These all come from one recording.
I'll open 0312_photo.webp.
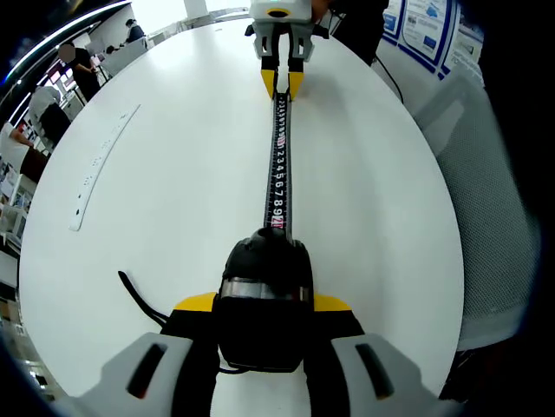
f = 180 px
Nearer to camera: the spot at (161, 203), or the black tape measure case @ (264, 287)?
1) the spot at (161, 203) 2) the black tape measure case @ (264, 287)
2
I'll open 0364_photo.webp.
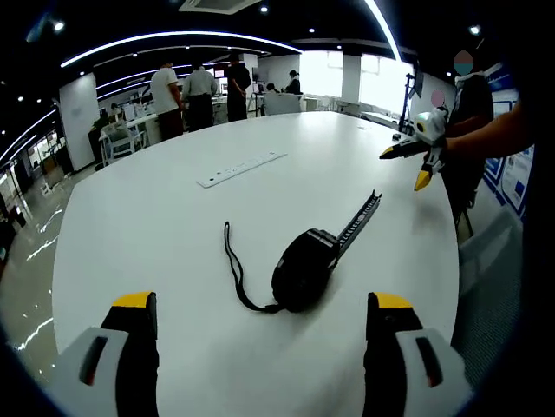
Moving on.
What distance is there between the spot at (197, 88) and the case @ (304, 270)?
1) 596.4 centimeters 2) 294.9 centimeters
2
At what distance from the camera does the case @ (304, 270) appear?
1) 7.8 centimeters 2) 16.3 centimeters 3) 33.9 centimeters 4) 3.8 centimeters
2
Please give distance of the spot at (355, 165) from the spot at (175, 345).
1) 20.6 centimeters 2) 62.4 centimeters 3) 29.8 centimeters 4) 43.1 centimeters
2
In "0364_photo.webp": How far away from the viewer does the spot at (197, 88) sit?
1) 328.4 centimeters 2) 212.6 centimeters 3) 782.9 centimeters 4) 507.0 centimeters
2
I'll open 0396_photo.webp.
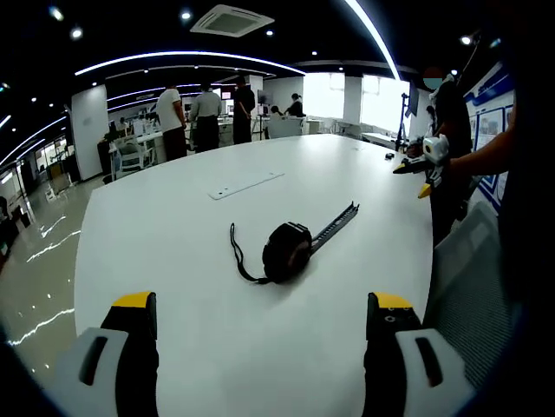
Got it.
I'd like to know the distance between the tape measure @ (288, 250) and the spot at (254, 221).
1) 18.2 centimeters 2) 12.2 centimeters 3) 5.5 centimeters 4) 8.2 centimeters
1
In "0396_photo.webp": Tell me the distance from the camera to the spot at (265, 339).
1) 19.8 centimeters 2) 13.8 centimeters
1
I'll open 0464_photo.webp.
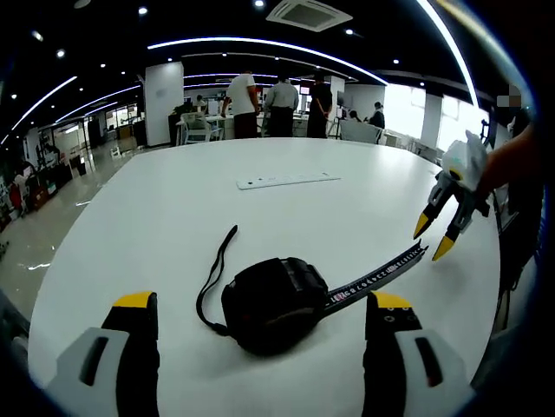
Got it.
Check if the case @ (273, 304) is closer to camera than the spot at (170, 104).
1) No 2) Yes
2
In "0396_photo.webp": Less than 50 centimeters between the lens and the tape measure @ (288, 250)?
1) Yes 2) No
1
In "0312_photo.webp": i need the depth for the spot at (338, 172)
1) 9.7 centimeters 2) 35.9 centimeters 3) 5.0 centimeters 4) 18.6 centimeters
4
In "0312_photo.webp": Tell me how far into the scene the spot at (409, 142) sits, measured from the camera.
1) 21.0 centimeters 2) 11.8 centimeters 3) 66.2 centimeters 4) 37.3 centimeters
1
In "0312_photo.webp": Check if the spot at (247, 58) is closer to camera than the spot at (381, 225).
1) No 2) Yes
1
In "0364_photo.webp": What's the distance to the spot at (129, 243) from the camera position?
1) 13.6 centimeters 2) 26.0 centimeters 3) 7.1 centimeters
2
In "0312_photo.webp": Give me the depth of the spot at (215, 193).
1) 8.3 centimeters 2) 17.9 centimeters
2
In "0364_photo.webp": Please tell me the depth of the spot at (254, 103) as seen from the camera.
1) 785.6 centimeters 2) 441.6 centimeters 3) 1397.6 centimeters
2
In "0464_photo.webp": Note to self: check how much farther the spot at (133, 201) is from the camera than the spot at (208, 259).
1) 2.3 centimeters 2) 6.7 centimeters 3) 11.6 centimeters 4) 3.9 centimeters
3
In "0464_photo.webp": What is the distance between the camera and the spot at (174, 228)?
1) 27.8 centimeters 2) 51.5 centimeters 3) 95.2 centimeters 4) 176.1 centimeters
1
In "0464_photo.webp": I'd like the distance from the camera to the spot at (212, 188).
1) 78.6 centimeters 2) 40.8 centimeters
2
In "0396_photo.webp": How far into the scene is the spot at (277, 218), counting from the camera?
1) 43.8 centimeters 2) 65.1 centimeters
1
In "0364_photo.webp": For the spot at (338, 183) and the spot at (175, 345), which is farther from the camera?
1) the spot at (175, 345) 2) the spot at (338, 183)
2
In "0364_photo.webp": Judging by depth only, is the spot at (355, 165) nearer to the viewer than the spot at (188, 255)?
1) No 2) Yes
1
